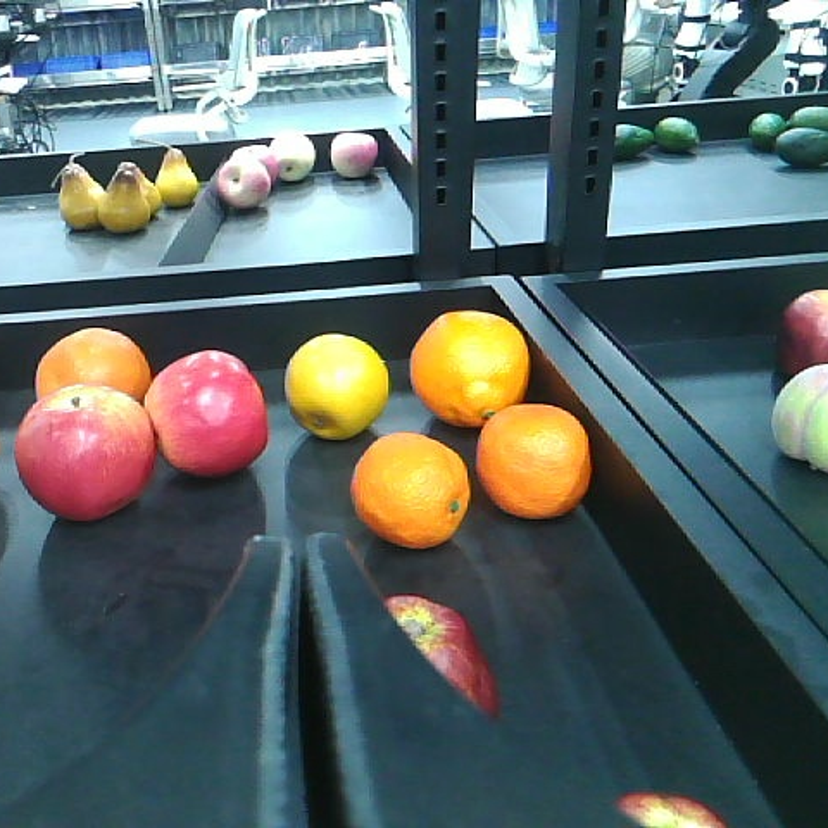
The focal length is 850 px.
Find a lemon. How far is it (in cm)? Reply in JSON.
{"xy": [335, 378], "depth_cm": 65.5}
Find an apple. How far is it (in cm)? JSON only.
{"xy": [85, 444], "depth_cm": 57.7}
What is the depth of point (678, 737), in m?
0.421
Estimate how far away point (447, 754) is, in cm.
6.8
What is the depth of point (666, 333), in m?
0.797
